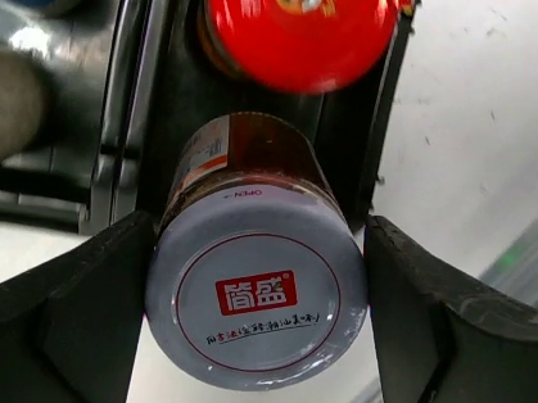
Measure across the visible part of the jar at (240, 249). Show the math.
Real size ≈ 5.5 cm
Edges: (161, 230), (365, 281)
Size in the image = √((365 − 161)² + (281 − 230)²) = 210 px
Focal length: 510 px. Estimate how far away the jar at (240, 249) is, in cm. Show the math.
Depth = focal length × real size ÷ size in the image = 510 × 5.5 ÷ 210 = 13.4 cm
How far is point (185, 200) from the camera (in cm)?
13.9
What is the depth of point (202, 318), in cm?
12.9
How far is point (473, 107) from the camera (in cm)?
33.7
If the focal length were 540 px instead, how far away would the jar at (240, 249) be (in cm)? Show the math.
Depth = focal length × real size ÷ size in the image = 540 × 5.5 ÷ 210 = 14.1 cm
